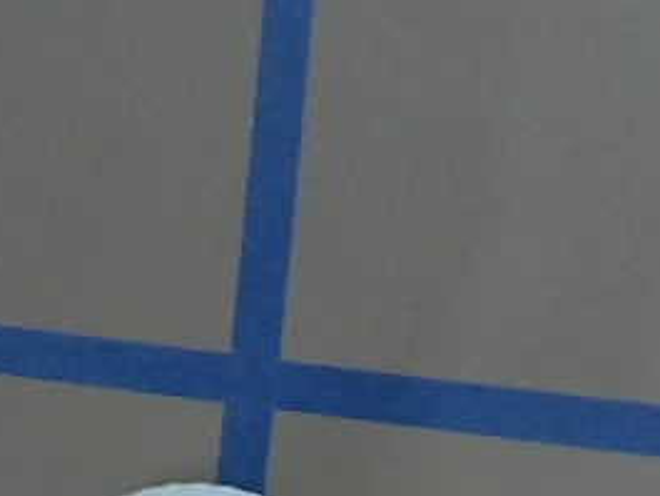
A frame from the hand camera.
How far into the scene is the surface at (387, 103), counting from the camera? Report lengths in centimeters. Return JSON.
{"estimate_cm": 22.9}
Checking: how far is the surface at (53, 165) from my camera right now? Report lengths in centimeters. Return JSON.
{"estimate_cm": 23.2}
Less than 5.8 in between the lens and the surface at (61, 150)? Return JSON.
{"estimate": false}
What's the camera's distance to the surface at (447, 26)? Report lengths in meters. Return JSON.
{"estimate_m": 0.229}
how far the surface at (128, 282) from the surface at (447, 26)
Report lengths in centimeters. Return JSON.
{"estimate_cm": 8.1}
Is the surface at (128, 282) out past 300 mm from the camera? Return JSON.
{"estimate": false}
